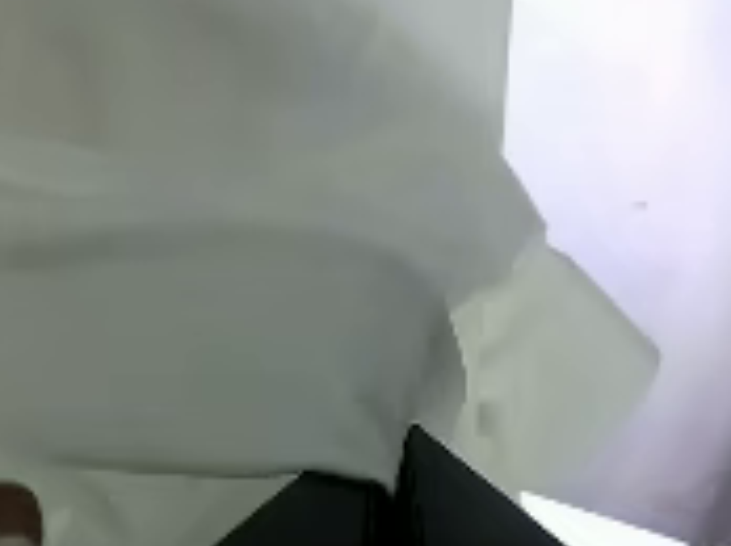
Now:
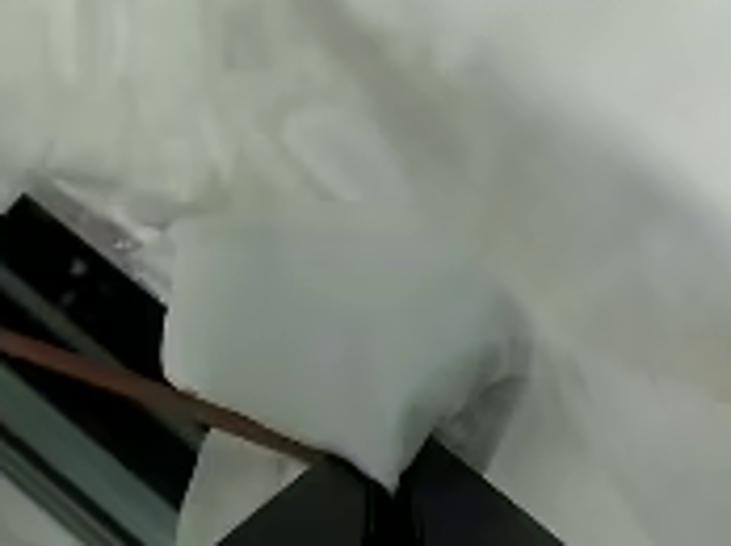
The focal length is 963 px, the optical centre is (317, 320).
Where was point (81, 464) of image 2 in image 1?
out of view
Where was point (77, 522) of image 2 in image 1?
out of view
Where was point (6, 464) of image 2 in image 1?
out of view
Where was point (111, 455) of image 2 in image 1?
out of view
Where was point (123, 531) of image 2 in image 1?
out of view
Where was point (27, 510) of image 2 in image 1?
out of view
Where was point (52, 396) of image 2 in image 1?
out of view
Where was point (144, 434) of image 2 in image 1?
out of view
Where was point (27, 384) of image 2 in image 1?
out of view
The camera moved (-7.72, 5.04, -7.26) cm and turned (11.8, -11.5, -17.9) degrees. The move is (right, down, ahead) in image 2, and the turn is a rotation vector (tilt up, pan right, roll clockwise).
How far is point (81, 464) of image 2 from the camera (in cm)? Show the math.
In image 1: out of view, so can't triangulate
Estimated depth ≈ 52.0 cm
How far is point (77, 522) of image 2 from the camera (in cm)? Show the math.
In image 1: out of view, so can't triangulate
Estimated depth ≈ 51.8 cm
